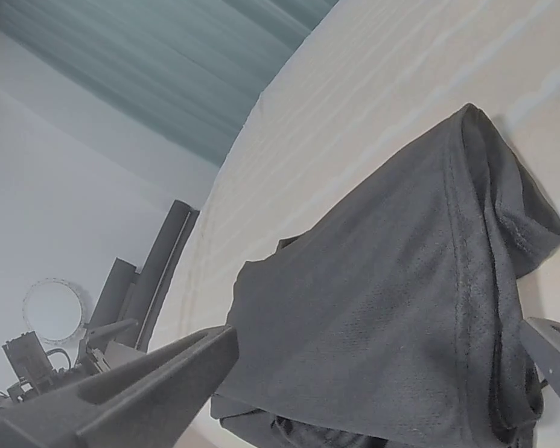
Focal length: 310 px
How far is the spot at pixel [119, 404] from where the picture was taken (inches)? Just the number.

2.5

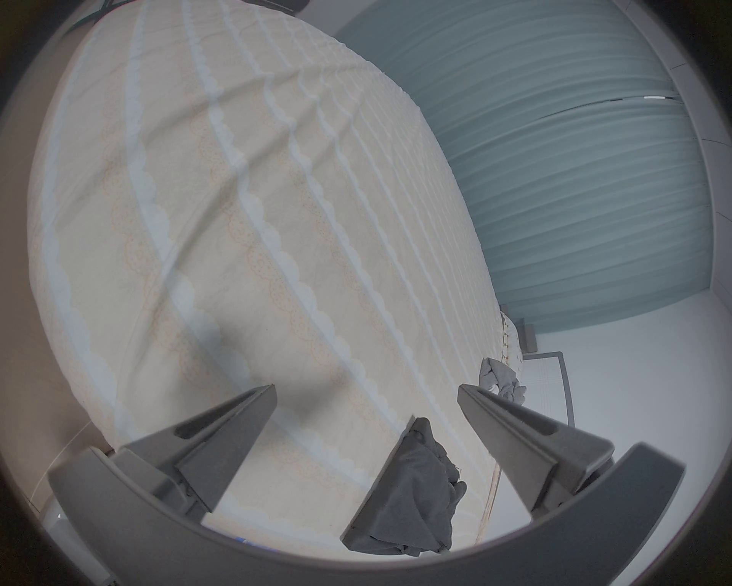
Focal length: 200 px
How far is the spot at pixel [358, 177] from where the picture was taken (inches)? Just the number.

9.7

